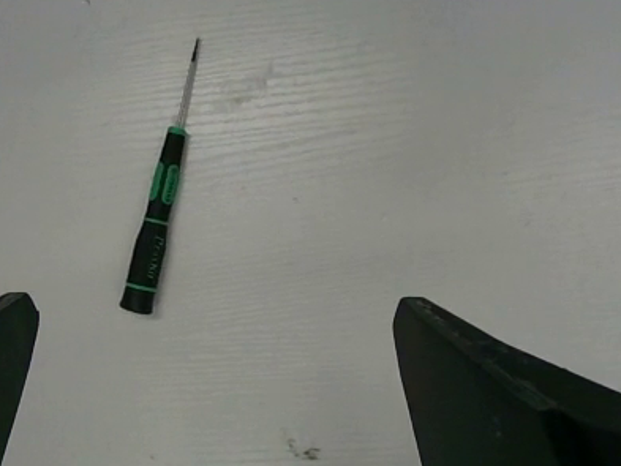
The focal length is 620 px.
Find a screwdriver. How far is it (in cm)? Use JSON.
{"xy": [152, 240], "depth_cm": 31.5}
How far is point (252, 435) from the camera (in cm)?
31.6
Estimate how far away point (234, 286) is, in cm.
31.8
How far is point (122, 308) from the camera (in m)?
0.33
